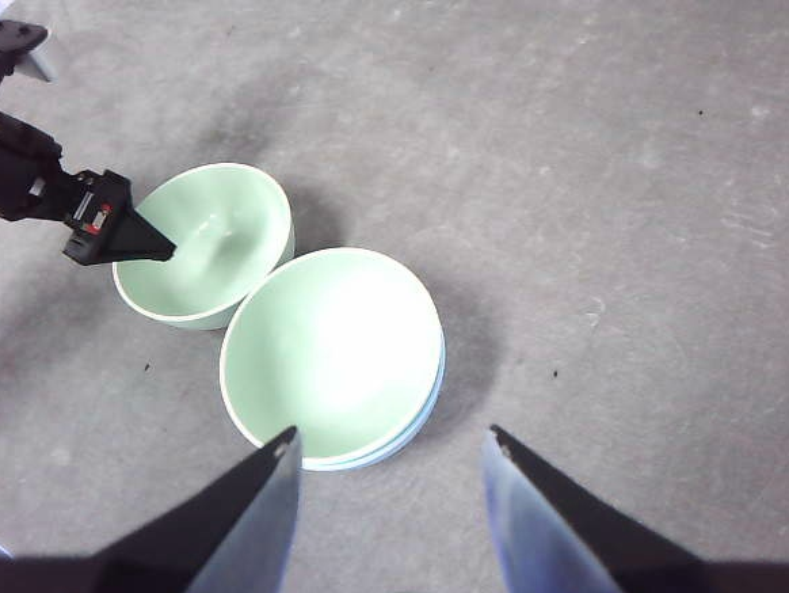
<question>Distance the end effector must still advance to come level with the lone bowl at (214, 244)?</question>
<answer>379 millimetres</answer>
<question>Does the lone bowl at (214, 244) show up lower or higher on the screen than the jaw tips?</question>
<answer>higher</answer>
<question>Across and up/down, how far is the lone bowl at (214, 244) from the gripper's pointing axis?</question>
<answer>147 millimetres left and 49 millimetres down</answer>
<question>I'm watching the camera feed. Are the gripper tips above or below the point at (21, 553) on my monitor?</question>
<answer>above</answer>
